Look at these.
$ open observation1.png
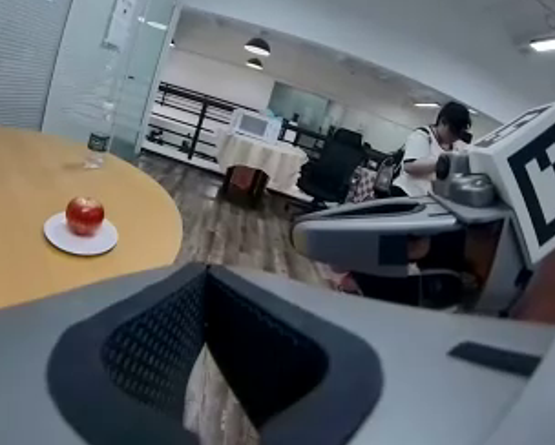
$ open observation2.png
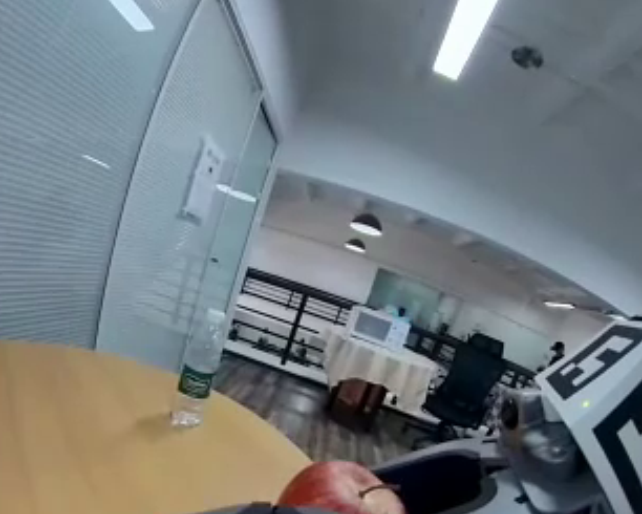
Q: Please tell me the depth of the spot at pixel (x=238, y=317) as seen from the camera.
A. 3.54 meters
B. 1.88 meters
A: A
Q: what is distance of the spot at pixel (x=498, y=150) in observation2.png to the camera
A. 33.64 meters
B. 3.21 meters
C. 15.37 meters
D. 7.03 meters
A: B
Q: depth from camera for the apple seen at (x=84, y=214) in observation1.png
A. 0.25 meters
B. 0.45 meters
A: B
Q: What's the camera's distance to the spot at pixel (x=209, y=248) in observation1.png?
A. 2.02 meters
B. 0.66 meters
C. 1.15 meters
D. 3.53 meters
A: A
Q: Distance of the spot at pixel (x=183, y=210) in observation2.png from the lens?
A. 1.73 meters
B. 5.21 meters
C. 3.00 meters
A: A
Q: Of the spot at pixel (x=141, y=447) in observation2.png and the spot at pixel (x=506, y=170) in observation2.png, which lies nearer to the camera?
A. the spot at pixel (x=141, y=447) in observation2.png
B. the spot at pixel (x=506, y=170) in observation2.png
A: A
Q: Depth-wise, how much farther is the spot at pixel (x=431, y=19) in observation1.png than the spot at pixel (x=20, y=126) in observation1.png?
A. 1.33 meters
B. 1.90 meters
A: B
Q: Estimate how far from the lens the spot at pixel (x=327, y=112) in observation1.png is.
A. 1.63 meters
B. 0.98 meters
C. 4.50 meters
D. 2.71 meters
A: C
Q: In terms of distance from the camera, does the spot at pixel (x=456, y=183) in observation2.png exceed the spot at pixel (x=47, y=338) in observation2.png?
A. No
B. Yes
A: B
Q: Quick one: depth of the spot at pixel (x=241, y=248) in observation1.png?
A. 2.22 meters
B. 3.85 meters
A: A
